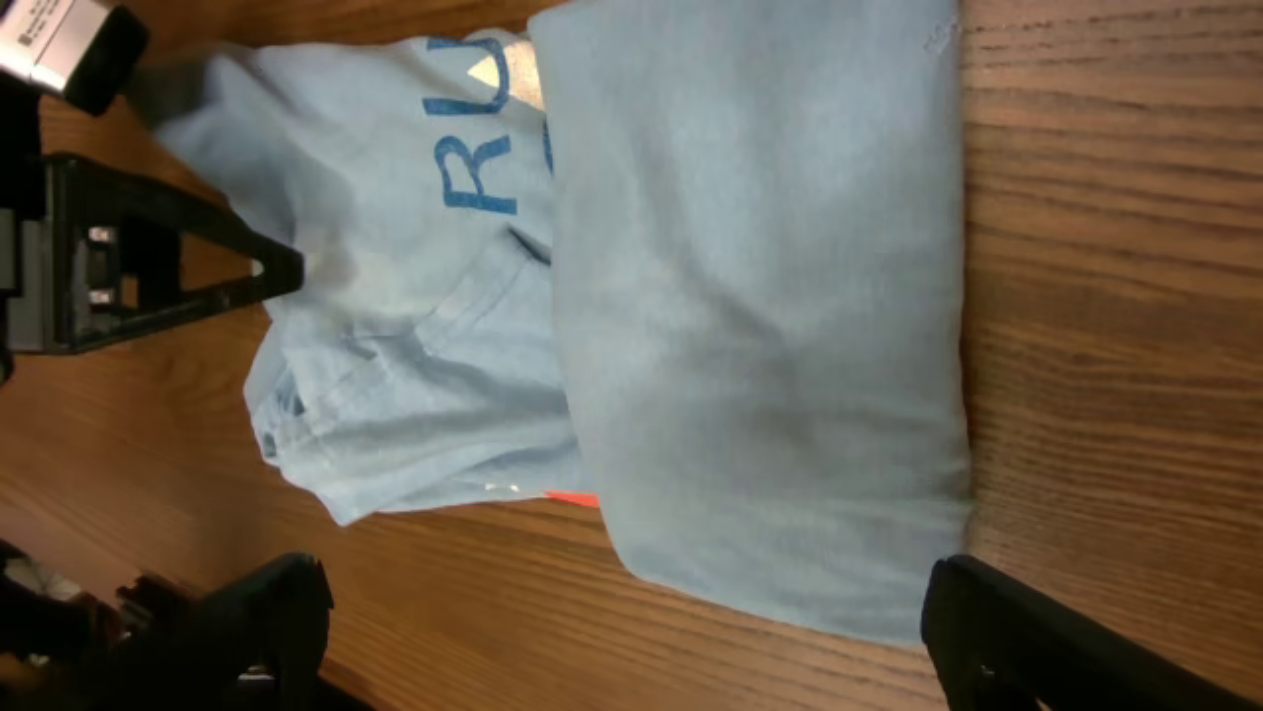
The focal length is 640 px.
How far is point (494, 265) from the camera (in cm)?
24.8
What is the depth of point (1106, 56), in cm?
16.1
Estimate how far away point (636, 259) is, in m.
0.212
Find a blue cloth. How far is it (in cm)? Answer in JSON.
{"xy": [756, 115], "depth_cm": 18.6}
